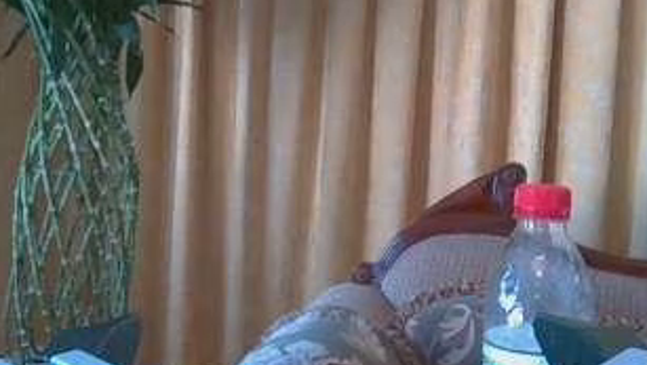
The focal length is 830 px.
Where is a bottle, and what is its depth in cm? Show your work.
Position in the image: (540, 275)
Opposite edges: (490, 291), (591, 297)
Span in pixels = sqrt((591 - 490)^2 + (297 - 291)^2) = 101 px
True span ≈ 5.7 cm
Depth = focal length * true span / span in pixels = 830 * 5.7 / 101 = 46.8 cm
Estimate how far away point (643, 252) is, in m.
2.290
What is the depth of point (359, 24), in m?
2.503
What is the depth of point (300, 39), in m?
2.554
